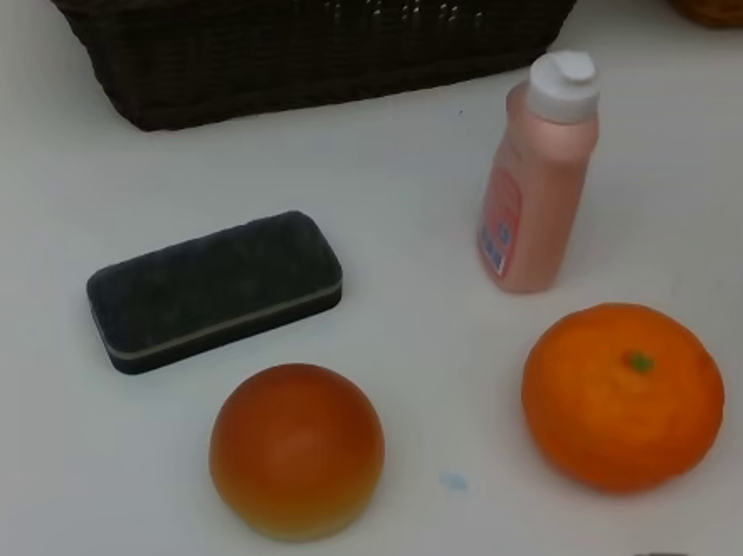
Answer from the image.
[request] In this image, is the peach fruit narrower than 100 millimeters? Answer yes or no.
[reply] Yes
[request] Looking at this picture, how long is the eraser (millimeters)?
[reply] 104 millimeters
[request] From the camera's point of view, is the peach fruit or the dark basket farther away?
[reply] The dark basket
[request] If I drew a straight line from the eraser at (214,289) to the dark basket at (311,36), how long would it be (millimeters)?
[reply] 138 millimeters
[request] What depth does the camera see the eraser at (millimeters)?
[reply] 419 millimeters
